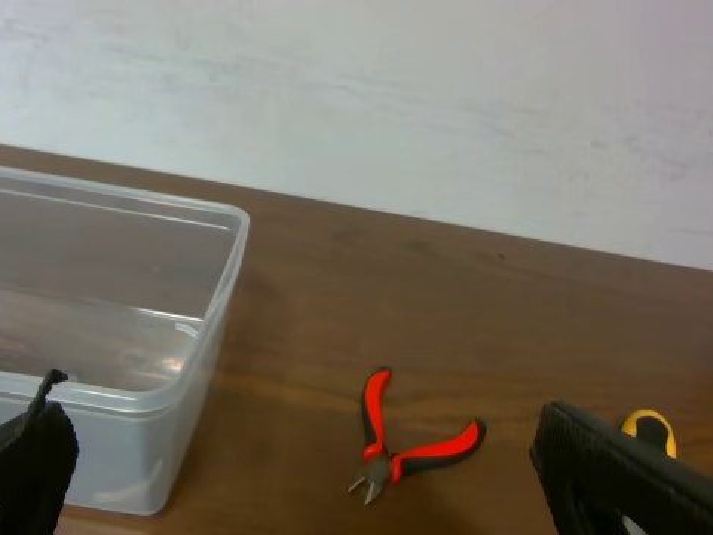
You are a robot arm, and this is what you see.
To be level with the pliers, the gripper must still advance 0.143 meters.
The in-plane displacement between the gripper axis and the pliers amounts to 0.053 meters to the right and 0.161 meters down.
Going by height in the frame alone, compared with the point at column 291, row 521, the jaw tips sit higher.
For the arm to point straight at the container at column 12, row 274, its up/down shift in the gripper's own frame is 0.090 meters down.
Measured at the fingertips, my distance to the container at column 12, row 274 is 0.357 meters.
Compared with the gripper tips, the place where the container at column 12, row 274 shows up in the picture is higher.
